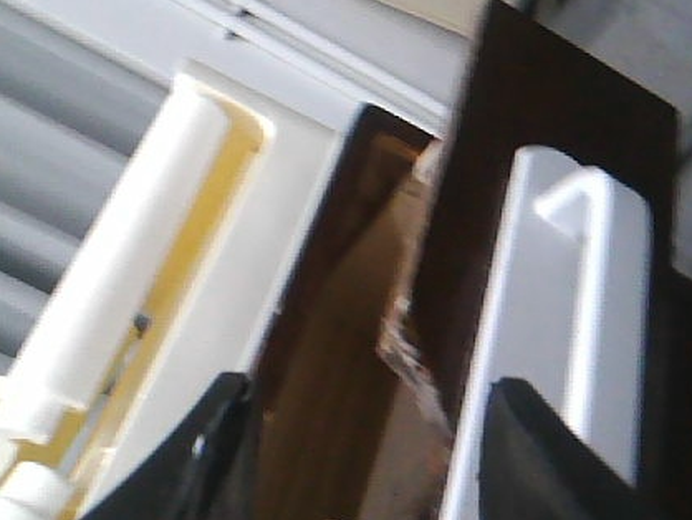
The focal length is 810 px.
please estimate depth for the spot at column 17, row 371
Give it in inches. Leave out the unit. 10.7
Estimate how far from the lens the spot at column 244, row 163 is. Give it in inches. Leave out the unit. 12.7
Tell me the distance from the viewpoint to the spot at column 216, row 487. Give it in inches. Leave out the unit. 3.5
